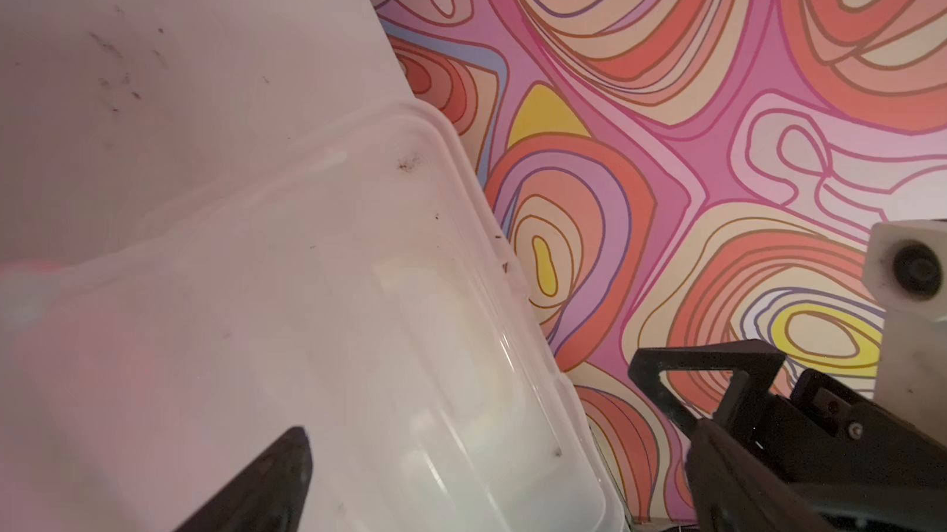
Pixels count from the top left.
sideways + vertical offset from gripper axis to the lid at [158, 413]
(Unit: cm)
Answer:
18.2 cm left / 9.2 cm down
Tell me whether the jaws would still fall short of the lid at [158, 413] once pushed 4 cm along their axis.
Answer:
Yes
